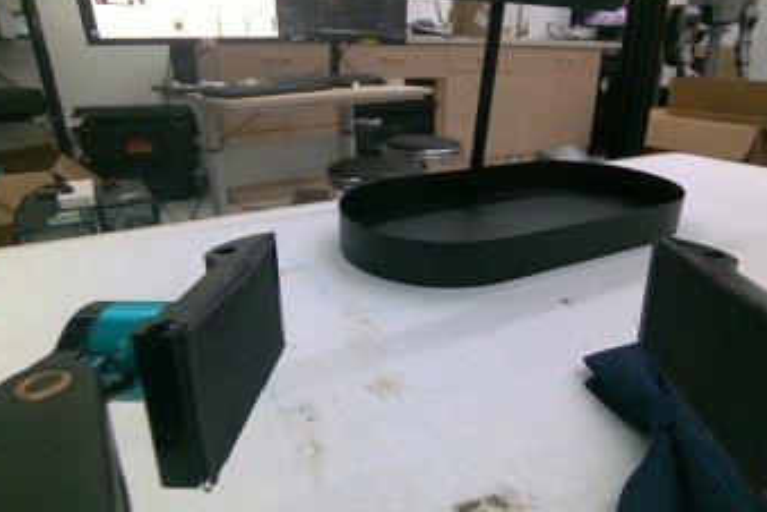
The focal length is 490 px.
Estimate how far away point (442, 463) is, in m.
0.173
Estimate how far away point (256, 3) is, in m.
1.637
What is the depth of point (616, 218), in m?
0.337
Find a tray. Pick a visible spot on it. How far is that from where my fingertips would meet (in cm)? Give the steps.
Where the fingertips would meet: at (456, 272), depth ~ 11.4 cm
Tray: at (489, 225), depth ~ 40.5 cm
Ahead = object depth - fingertip depth = 40.5 - 11.4 = 29.1 cm
Right of the fingertips ~ 5.2 cm
Down from the fingertips ~ -2.0 cm
Distance = sqrt(ahead**2 + right**2 + down**2) = sqrt(29.1**2 + 5.2**2 + (-2.0)**2) = 29.6 cm
